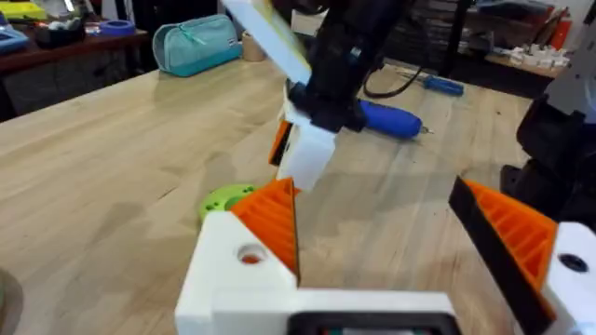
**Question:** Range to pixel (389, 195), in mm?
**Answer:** 463 mm

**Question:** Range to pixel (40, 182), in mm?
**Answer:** 418 mm

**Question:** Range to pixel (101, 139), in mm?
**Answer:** 510 mm

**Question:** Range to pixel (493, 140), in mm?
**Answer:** 625 mm

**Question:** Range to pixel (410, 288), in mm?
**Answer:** 342 mm

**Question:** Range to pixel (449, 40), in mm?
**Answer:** 1591 mm

